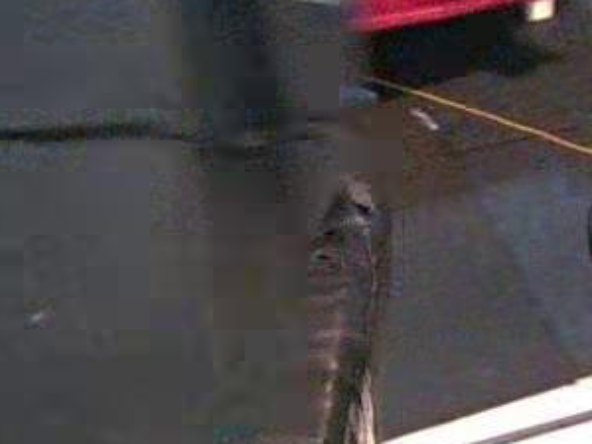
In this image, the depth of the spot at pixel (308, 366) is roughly 7.3 cm.
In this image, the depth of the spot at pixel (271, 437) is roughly 6.7 cm.
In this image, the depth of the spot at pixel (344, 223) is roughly 9.5 cm.
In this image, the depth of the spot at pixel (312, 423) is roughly 7.0 cm.
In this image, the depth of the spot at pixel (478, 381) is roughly 93.3 cm.
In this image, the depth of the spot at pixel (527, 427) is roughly 88.8 cm.
